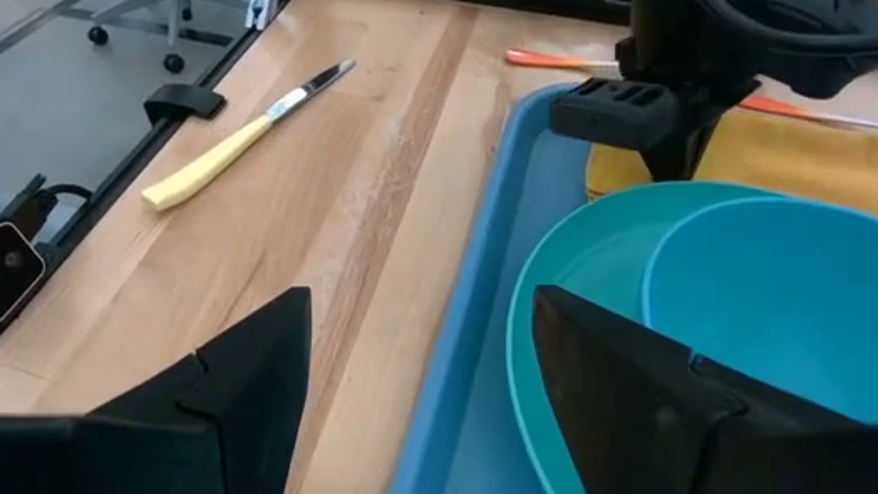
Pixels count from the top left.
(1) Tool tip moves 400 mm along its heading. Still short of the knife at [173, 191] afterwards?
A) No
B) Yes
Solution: A
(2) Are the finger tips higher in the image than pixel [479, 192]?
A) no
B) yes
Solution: A
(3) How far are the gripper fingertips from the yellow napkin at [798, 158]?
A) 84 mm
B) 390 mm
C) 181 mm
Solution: B
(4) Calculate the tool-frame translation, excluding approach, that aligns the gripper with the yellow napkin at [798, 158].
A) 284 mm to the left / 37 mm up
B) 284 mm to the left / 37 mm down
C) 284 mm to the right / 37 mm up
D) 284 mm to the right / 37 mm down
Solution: D
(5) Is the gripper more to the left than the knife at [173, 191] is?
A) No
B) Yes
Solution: A
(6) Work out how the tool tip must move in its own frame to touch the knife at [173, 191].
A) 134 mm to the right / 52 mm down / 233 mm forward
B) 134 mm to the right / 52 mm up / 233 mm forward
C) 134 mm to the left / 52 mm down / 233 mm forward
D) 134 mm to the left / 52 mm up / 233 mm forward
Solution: C
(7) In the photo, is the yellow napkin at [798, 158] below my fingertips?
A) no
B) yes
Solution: A
